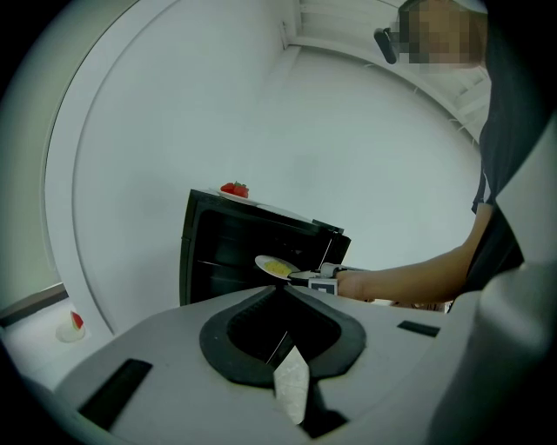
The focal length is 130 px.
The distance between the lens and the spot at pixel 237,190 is 0.281 meters.
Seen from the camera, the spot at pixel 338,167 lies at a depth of 0.927 meters.
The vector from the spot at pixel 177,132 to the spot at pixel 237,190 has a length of 0.503 meters.
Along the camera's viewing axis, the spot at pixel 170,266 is 0.557 meters out.
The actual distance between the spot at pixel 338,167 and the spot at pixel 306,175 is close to 0.258 meters.
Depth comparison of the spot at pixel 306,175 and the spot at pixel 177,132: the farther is the spot at pixel 306,175.
